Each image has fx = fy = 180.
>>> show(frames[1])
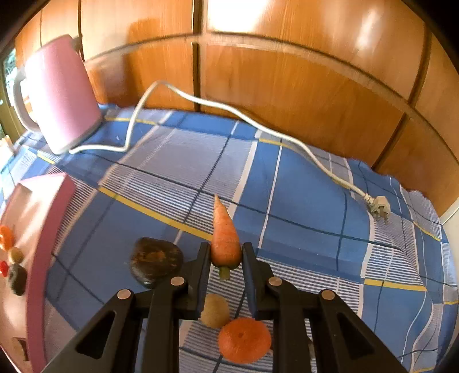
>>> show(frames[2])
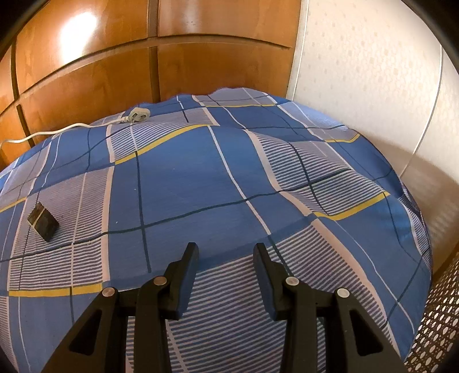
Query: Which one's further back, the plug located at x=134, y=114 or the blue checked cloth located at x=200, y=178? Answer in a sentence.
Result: The plug is the more distant one.
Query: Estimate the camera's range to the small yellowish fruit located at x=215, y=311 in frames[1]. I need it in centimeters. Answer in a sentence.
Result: Its depth is about 11.2 cm.
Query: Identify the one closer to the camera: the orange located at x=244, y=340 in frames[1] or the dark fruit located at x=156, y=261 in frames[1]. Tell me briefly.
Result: The orange, I think.
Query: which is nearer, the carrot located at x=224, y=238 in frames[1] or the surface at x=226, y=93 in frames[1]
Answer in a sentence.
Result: It looks like the carrot located at x=224, y=238 in frames[1] is nearer.
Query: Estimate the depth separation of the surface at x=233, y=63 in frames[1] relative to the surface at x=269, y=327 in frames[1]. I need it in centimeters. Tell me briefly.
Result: Roughly 10.7 cm farther from the camera.
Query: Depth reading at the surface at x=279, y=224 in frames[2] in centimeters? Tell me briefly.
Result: Somewhere near 14.4 cm.
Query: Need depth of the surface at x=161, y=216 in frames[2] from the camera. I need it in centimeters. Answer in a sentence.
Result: That's 14.5 cm.
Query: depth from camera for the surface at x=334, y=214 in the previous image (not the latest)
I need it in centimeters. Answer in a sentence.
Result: It's 17.4 cm away.
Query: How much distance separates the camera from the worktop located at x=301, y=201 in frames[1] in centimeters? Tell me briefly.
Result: About 19.3 cm.
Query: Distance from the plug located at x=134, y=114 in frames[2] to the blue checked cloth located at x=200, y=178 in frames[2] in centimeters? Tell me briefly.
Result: Roughly 19.0 cm.
